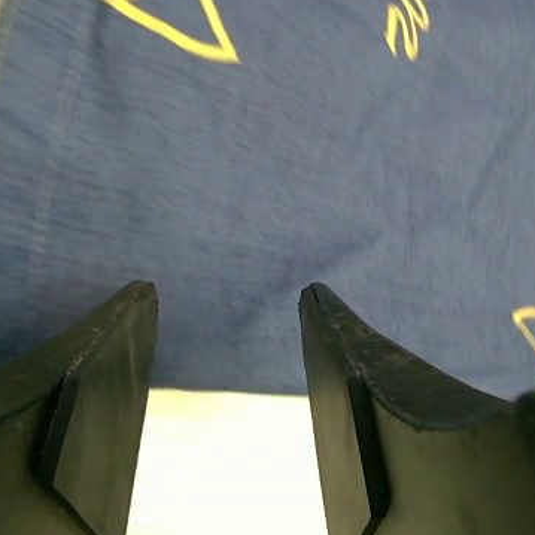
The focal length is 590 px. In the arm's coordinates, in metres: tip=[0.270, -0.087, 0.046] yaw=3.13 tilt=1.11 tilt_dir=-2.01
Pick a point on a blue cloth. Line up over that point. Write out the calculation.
Blue cloth: at (407, 118)
Spot straight below the gripper: (164, 287)
Error right in the image ~ 0.120 m
Error up in the image ~ 0.069 m
Image right, in the arm's axes = (cos(yaw), sin(yaw)) = (cos(3.13), sin(3.13)) = (-1.000, 0.012)
Image up, in the arm's axes = (-sin(yaw), cos(yaw)) = (-0.012, -1.000)
Move = error right * image right + error up * image up = 0.120 * (-1.000, 0.012) + 0.069 * (-0.012, -1.000) = (-0.121, -0.068) m
Target = tip + move = (0.270, -0.087) + (-0.121, -0.068) = (0.149, -0.155) m
Length of the move = sqrt((-0.121)**2 + (-0.068)**2) = 0.139 m
Lined up before the move (within 0.02 m)? 0.139 >= 0.02, so no
